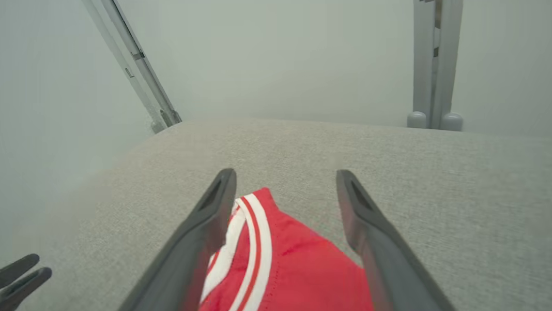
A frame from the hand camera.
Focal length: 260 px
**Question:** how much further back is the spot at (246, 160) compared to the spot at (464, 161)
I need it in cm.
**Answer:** About 12.8 cm further away.

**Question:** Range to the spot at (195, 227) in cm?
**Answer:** Approximately 8.4 cm.

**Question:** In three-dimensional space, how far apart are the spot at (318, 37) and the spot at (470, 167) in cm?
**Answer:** Around 47.1 cm.

